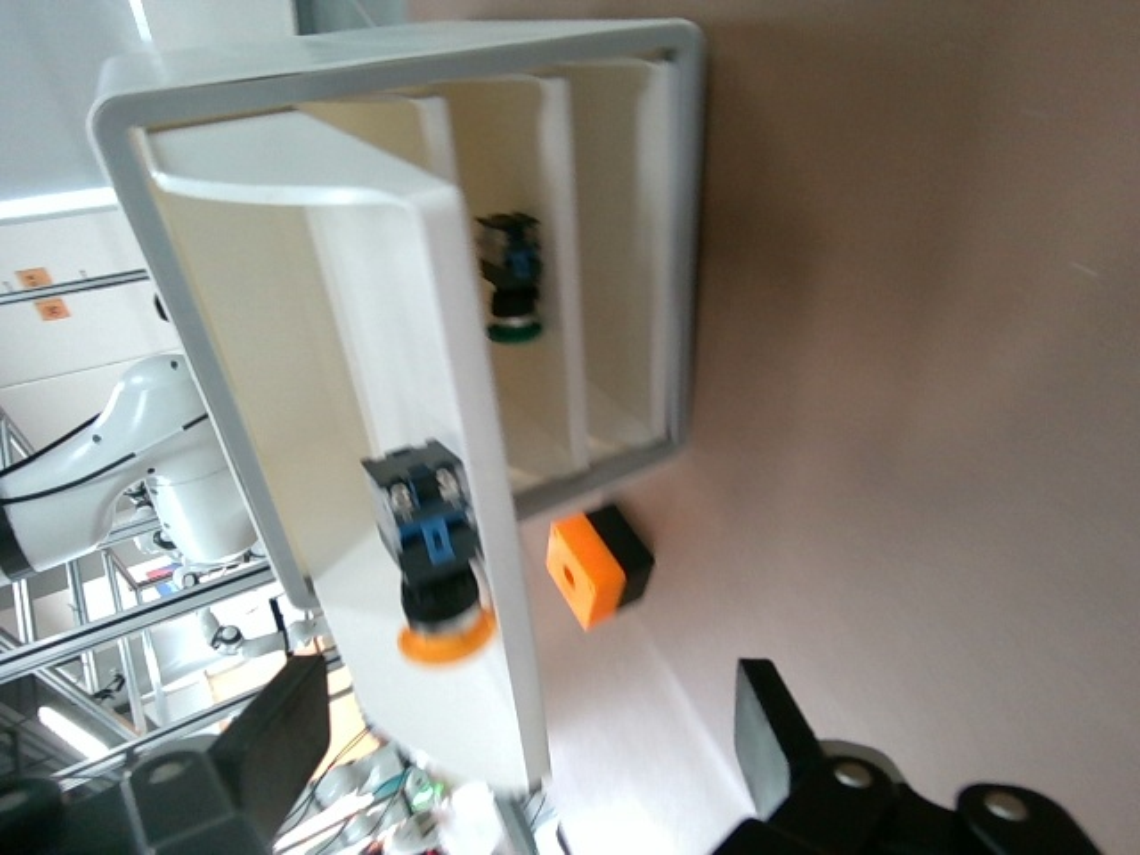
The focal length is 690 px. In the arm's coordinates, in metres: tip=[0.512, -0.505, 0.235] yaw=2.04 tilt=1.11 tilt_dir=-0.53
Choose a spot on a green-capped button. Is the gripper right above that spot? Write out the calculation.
Green-capped button: at (512, 284)
Going straight down, the gripper lands at: (1081, 407)
Error right in the image: about -0.279 m
Error up in the image: about -0.020 m, after correcting for the viewing angle (in raw pixels, the point is above the landing spot)
Image right, in the arm's axes = (cos(yaw), sin(yaw)) = (cos(2.04), sin(2.04)) = (-0.452, 0.892)
Image up, in the arm's axes = (-sin(yaw), cos(yaw)) = (-0.892, -0.452)
Move = error right * image right + error up * image up = -0.279 * (-0.452, 0.892) + (-0.020) * (-0.892, -0.452) = (0.144, -0.240) m
Goal = tip + move = (0.512, -0.505) + (0.144, -0.240) = (0.656, -0.745) m
Distance to move = sqrt(0.144^2 + (-0.240)^2) = 0.280 m
Lined up (within 0.02 m)? 0.280 >= 0.02, so no
